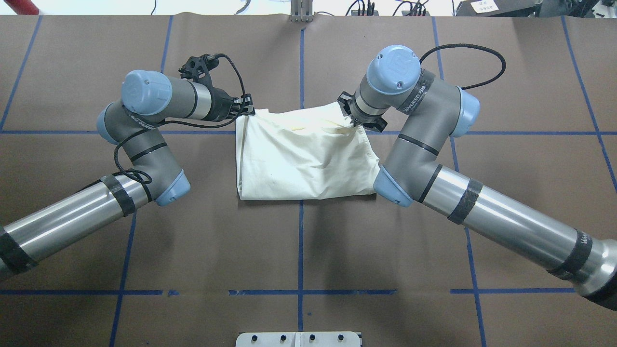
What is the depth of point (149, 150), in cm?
64.5
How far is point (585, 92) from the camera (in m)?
0.951
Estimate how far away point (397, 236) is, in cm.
80.3
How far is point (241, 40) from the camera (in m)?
1.005
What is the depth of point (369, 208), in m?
0.827
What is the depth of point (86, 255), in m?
0.782
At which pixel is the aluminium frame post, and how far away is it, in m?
(301, 10), 0.992 m
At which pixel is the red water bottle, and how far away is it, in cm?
(20, 7), 112.3 cm
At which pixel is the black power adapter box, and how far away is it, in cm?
(465, 8), 112.2 cm
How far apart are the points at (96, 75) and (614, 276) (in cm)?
120.7
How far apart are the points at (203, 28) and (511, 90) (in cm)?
91.6
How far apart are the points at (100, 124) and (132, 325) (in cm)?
43.2
